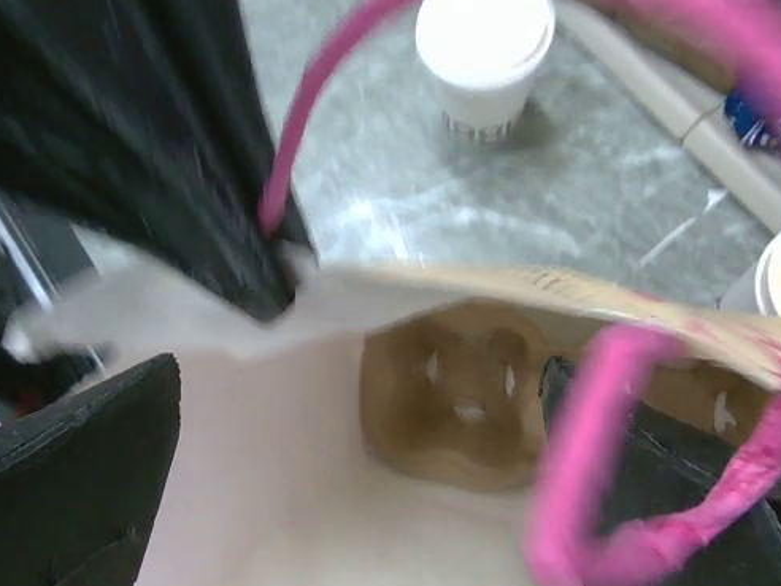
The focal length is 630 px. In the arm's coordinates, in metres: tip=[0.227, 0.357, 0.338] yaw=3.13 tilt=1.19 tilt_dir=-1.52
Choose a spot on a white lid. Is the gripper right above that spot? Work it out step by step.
White lid: at (486, 21)
Going straight down, the gripper lands at: (451, 446)
Gap right in the image: about 0.039 m
Gap up in the image: about 0.256 m
Image right, in the arm's axes = (cos(yaw), sin(yaw)) = (cos(3.13), sin(3.13)) = (-1.000, 0.012)
Image up, in the arm's axes = (-sin(yaw), cos(yaw)) = (-0.012, -1.000)
Move = gap right * image right + gap up * image up = 0.039 * (-1.000, 0.012) + 0.256 * (-0.012, -1.000) = (-0.042, -0.256) m
New position = tip + move = (0.227, 0.357) + (-0.042, -0.256) = (0.185, 0.101) m
Length of the move = sqrt((-0.042)^2 + (-0.256)^2) = 0.259 m
Lined up (within 0.02 m)? 0.259 >= 0.02, so no
